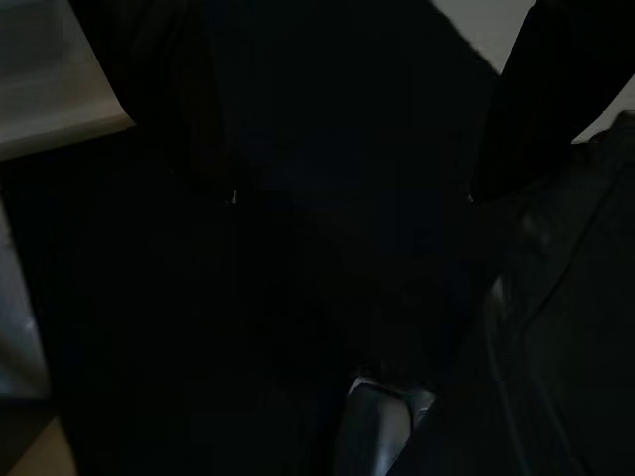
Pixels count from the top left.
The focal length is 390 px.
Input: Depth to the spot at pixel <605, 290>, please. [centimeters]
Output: 7.8 centimeters
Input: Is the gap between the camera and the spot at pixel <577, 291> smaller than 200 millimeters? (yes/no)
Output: yes
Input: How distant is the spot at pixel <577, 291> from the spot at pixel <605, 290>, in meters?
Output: 0.007 meters
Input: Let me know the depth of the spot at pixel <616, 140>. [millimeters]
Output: 81 millimeters
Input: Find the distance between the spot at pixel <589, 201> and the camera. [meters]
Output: 0.078 meters
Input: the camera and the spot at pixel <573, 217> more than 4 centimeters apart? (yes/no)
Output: yes
